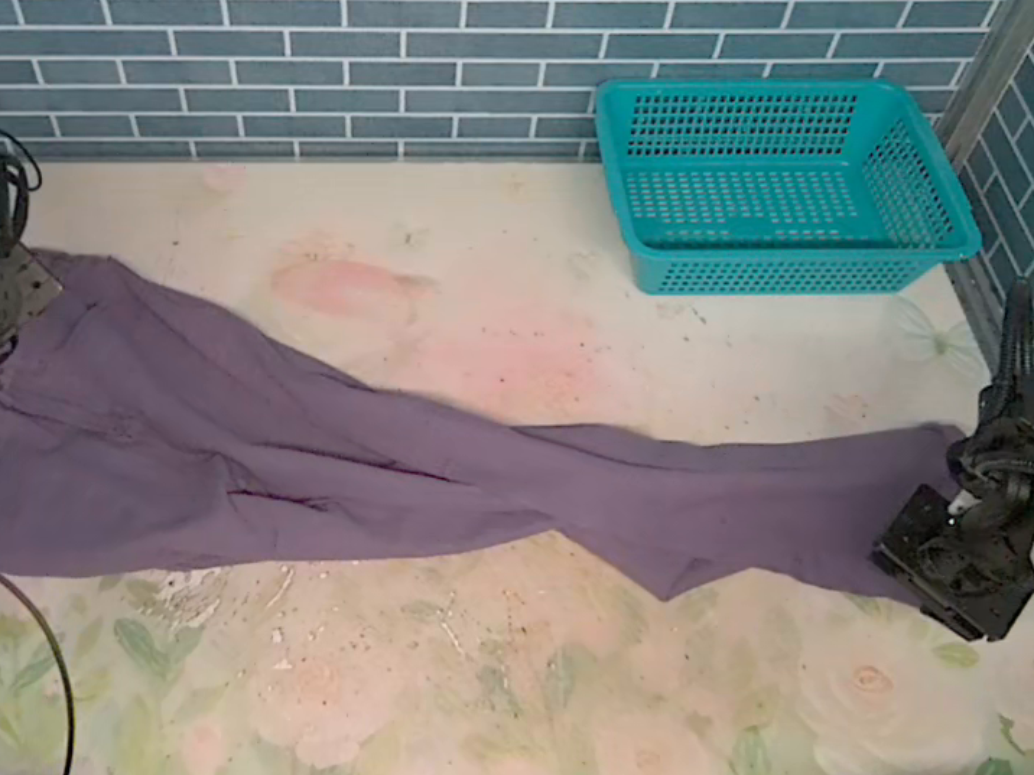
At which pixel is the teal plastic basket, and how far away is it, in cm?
(748, 185), 121.7 cm
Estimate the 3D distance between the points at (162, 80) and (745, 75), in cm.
64.9
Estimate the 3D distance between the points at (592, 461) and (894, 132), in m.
0.54
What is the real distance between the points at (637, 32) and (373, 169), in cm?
33.3
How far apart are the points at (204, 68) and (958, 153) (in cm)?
87.1
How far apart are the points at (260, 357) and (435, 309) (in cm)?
19.7
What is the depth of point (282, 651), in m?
0.88
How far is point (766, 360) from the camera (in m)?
1.10
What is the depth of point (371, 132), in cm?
124.2
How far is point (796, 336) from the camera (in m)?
1.10
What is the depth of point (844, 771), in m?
0.83
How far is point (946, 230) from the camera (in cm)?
107.7
